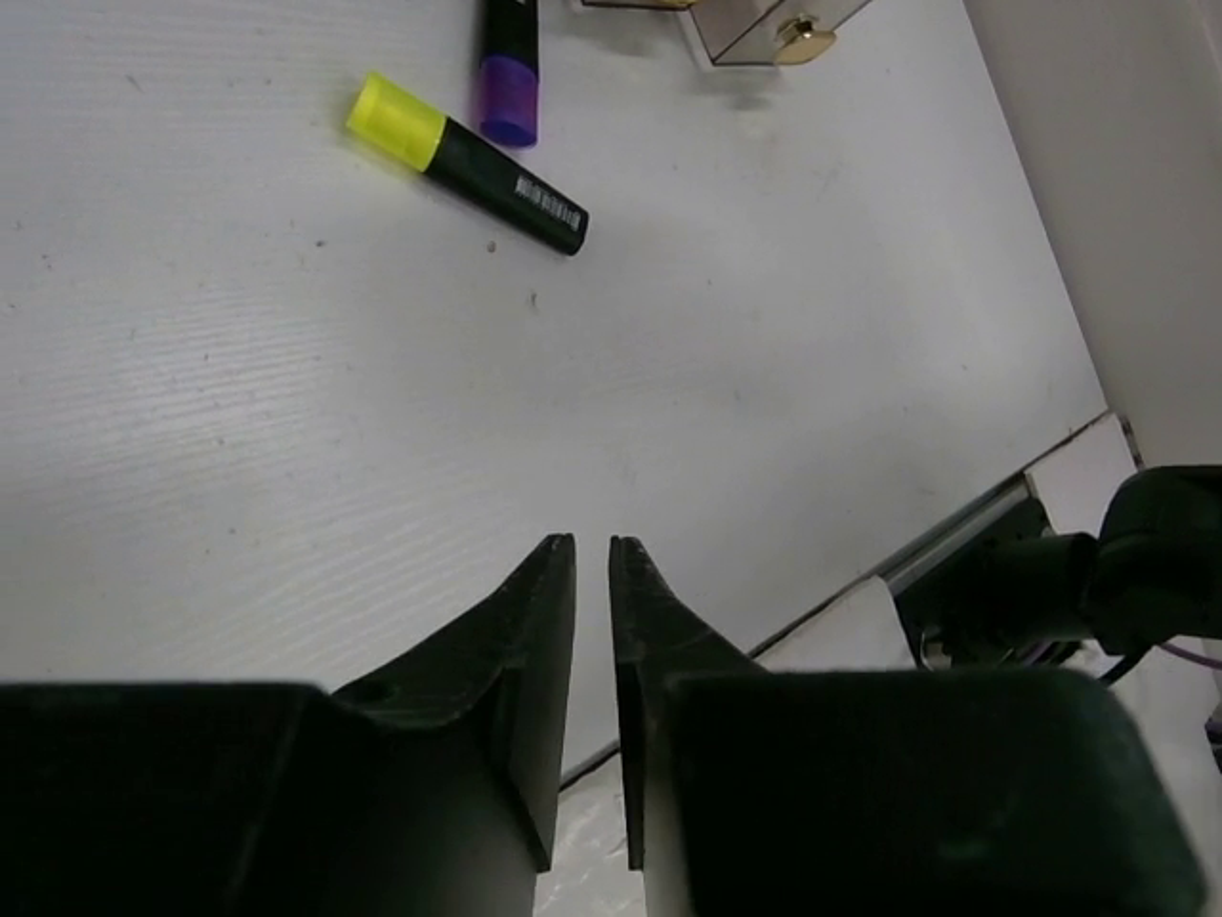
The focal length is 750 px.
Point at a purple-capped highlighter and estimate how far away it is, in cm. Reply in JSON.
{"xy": [506, 113], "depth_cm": 31.0}
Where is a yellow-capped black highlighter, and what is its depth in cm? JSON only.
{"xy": [392, 119], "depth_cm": 27.7}
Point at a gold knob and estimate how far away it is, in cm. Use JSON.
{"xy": [799, 39], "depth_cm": 39.4}
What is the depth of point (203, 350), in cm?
23.7
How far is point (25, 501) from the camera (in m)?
0.20
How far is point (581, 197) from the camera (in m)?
0.34
